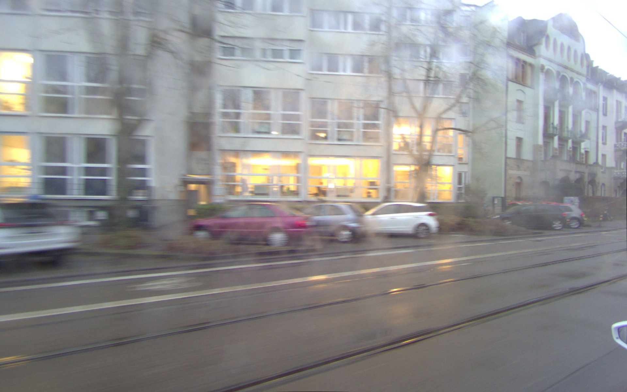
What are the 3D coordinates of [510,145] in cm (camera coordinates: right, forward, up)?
(1844, 3045, 479)

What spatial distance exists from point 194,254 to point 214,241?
1.24 m

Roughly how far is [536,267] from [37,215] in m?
10.7

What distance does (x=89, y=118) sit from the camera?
15154 mm

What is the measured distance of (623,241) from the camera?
38.9 feet

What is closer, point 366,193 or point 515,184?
point 366,193

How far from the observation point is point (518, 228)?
50.4ft

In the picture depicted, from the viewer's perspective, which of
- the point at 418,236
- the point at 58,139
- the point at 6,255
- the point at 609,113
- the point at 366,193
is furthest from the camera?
the point at 609,113

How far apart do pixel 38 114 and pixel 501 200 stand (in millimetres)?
33833

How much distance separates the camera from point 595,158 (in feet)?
131

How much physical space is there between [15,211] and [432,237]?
1225 cm

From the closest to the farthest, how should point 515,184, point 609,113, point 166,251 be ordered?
point 166,251 < point 515,184 < point 609,113

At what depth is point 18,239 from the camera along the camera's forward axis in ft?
20.7

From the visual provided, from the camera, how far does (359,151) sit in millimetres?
21860

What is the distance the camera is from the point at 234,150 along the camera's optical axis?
1690 cm

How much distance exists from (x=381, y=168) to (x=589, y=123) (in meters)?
34.3

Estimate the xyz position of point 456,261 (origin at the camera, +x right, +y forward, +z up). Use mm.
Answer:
(3476, 7964, -1490)

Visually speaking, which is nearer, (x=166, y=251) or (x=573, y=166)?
(x=166, y=251)

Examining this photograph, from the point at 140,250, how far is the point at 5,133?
543 inches

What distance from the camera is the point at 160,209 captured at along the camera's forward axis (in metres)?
16.1

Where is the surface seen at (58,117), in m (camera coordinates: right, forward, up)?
(-12.09, 15.08, 3.64)

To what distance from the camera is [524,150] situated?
1248 inches

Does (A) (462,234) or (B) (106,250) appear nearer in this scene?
(B) (106,250)
